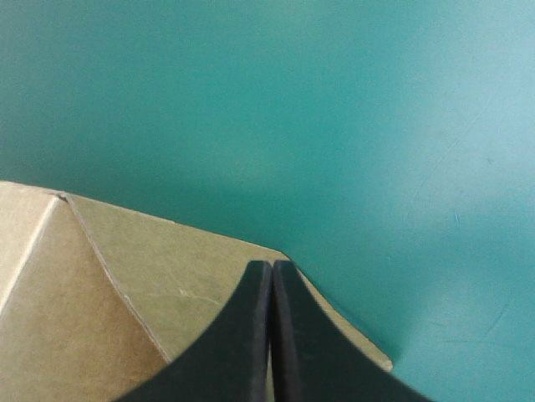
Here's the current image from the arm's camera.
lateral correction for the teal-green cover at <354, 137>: right
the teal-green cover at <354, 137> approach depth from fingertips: 6.7 inches
